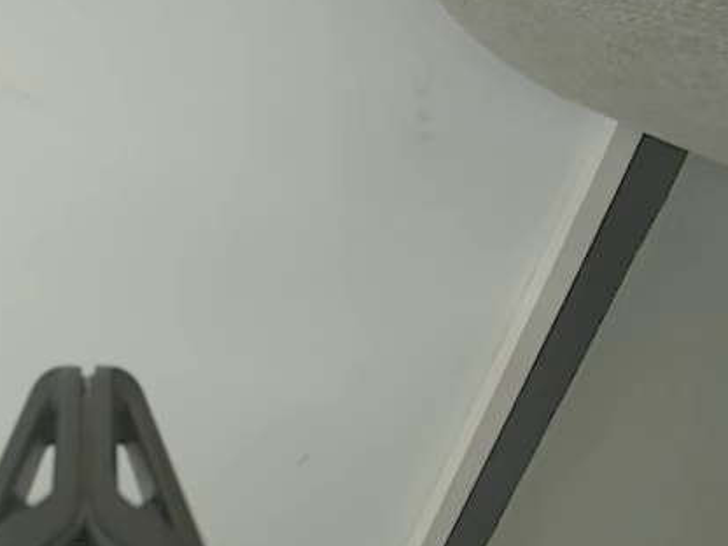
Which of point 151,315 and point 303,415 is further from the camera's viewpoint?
point 303,415

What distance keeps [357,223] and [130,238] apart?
0.17 metres

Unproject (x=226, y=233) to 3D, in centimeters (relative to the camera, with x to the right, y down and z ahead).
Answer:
(-9.6, -2.9, 60.4)

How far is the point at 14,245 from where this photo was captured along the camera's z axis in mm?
548

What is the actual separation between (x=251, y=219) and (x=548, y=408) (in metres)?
0.31

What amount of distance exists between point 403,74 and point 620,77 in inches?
11.55

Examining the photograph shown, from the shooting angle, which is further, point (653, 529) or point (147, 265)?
point (653, 529)

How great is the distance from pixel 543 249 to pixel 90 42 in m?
0.37

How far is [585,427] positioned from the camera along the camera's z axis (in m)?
0.74

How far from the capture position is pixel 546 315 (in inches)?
28.17

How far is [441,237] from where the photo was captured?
0.67 metres

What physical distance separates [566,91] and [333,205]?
254 millimetres

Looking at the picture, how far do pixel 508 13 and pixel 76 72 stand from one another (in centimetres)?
28.0

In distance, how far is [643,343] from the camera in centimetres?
71.3

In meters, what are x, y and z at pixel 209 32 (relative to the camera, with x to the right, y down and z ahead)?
(-0.097, -0.153, 0.546)

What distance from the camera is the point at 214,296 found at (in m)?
0.62

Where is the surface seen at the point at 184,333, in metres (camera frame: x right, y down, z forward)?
(-0.130, 0.044, 0.621)

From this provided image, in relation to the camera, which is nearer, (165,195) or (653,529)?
(165,195)

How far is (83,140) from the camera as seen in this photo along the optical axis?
540 millimetres

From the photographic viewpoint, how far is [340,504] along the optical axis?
0.74m

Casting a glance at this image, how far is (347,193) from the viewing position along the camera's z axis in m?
0.63
